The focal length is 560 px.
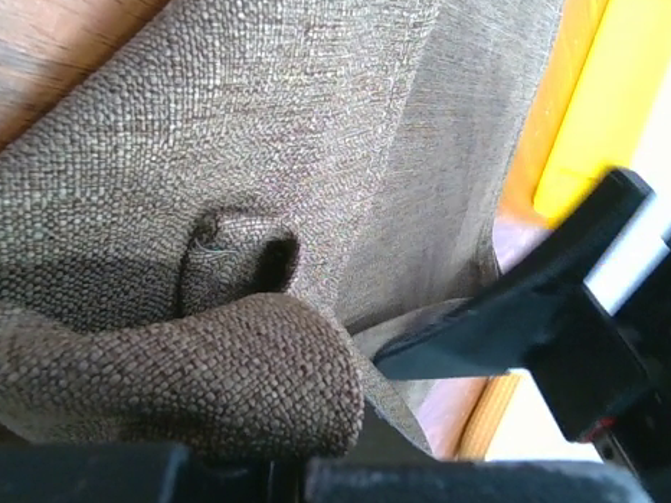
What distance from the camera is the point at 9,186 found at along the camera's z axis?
0.228ft

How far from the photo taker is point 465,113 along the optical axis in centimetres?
20.8

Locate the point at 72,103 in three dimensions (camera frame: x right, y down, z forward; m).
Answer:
(-0.035, -0.020, 0.073)

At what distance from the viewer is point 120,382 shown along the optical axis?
0.227 ft

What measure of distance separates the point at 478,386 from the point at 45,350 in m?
0.626

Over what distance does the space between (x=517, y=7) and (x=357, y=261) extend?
0.121 meters

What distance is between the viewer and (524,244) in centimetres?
51.9

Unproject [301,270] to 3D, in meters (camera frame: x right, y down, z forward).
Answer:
(-0.008, 0.005, 0.138)

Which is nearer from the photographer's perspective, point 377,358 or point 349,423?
point 349,423

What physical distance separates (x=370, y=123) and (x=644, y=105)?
36.4 centimetres

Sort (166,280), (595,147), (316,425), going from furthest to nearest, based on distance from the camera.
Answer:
(595,147) → (166,280) → (316,425)

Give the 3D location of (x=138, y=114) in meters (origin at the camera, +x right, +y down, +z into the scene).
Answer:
(-0.028, -0.019, 0.080)

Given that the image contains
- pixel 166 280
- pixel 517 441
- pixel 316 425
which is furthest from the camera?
pixel 517 441

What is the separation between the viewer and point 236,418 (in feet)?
0.230

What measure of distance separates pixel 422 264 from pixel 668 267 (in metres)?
0.093

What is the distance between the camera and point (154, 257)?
0.094 m

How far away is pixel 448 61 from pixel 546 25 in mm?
109

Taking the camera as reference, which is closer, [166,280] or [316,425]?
[316,425]

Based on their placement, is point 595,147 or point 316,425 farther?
point 595,147

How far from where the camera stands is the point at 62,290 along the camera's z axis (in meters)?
0.081

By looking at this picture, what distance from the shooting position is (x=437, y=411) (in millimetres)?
484

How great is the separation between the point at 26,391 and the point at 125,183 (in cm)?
3.1

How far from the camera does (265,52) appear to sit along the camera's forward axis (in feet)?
0.318
